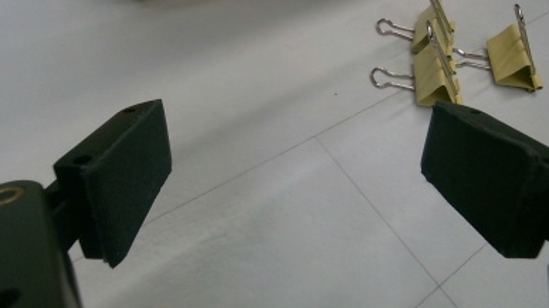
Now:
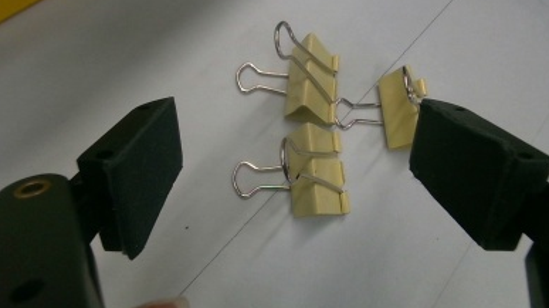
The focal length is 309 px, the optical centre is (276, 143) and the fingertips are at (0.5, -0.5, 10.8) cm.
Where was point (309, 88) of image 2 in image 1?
[436, 24]
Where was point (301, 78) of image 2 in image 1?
[430, 18]
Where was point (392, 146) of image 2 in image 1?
[499, 79]
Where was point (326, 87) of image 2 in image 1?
[446, 34]
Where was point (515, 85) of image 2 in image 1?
out of view
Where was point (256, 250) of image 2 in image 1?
[385, 118]
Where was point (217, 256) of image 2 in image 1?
[357, 114]
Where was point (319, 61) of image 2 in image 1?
[443, 16]
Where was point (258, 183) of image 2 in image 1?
[390, 81]
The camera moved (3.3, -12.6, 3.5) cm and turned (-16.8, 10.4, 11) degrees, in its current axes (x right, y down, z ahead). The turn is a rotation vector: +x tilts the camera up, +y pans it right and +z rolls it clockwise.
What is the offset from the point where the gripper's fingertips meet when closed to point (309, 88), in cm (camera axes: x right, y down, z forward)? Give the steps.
Same point in image 1: (436, 24)
Lens distortion: small
With the camera's turn undone = (436, 24) rotated by (16.8, -10.4, -11) degrees = (356, -111)
Parallax in y = -111 - 88 = -199 px
Pixels from centre = -111 - 143 = -254 px
Depth = (focal length × move down - pixels from centre × move ahead) / parallax = (309 × (-12.6) - (-254) × 3.5) / (-199) = (-3893.4 - (-889)) / (-199) = -3004.4 / (-199) = 15.1 cm
Right of the camera = (x - centre x) × depth / focal length = (309 - 276) × 15.1 / 309 = 1.6 cm
Down from the camera = (y - centre y) × depth / focal length = (88 - 143) × 15.1 / 309 = -2.7 cm
Offset = (right, down, depth) - fingertips = (1.6, -2.7, 15.1) - (0.5, -0.5, 10.8) = (1.1, -2.2, 4.3) cm
Would the fingertips close on that exact spot? no
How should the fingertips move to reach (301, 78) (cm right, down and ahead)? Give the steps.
Same point in image 1: (430, 18)
Lens distortion: small
With the camera's turn undone = (430, 18) rotated by (16.8, -10.4, -11) degrees = (349, -118)
Parallax in y = -118 - 78 = -196 px
Pixels from centre = -118 - 143 = -261 px
Depth = (focal length × move down - pixels from centre × move ahead) / parallax = (309 × (-12.6) - (-261) × 3.5) / (-196) = (-3893.4 - (-913.5)) / (-196) = -2979.9 / (-196) = 15.2 cm
Right of the camera = (x - centre x) × depth / focal length = (301 - 276) × 15.2 / 309 = 1.2 cm
Down from the camera = (y - centre y) × depth / focal length = (78 - 143) × 15.2 / 309 = -3.2 cm
Offset = (right, down, depth) - fingertips = (1.2, -3.2, 15.2) - (0.5, -0.5, 10.8) = (0.7, -2.7, 4.4) cm
Would the fingertips close on that exact spot? no
